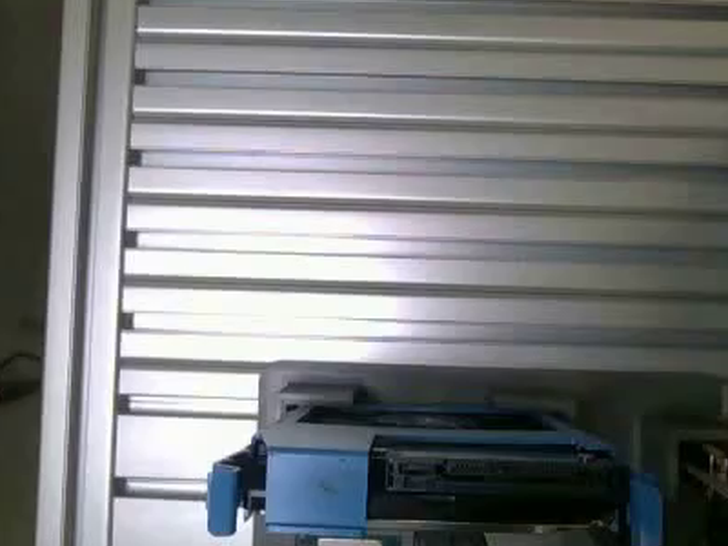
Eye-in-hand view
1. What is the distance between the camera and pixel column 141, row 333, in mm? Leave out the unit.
351
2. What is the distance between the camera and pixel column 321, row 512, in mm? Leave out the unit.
180
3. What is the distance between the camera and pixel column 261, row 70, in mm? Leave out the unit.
354
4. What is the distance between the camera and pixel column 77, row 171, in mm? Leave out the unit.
356
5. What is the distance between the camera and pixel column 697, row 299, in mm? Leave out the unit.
331
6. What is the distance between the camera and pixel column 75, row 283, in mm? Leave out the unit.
354
